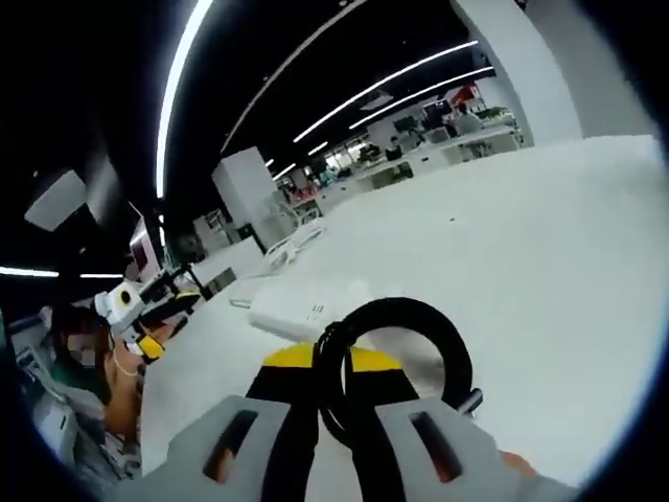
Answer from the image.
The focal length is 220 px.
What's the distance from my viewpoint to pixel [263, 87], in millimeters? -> 2525 mm
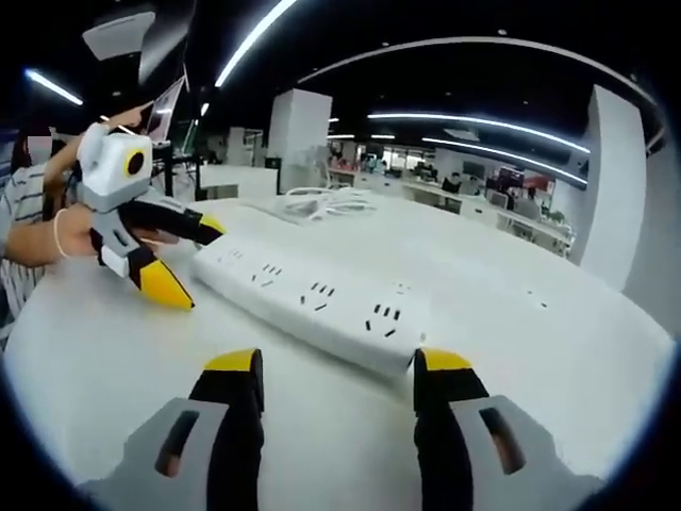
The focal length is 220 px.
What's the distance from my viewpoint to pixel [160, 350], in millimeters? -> 105 mm
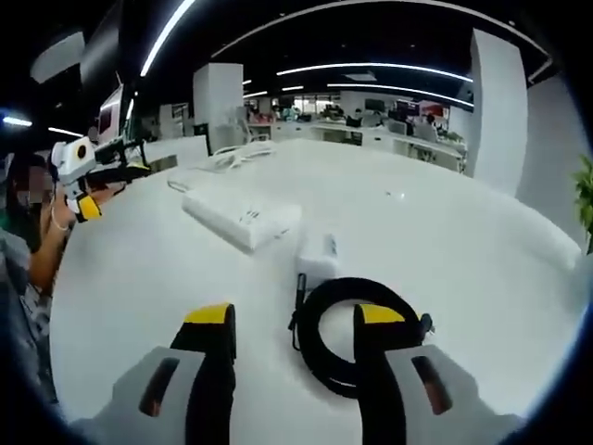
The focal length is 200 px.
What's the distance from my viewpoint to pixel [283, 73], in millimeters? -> 4160 mm
